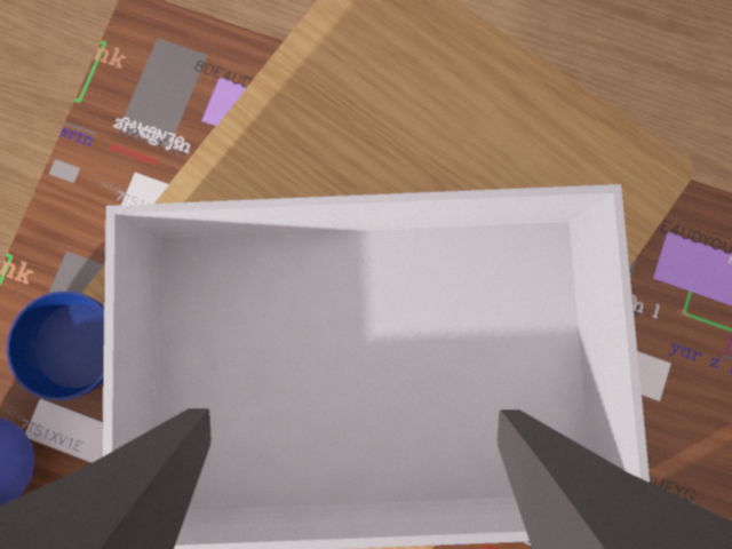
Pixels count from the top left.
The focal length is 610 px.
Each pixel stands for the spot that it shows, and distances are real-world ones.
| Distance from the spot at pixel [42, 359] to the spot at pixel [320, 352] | 170 mm |
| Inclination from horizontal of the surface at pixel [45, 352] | 0 deg |
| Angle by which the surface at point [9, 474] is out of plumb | 24 deg |
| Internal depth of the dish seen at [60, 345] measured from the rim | 20 mm |
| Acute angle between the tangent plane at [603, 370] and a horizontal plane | 90 deg |
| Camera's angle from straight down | 7 deg |
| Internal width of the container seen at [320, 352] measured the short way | 164 mm |
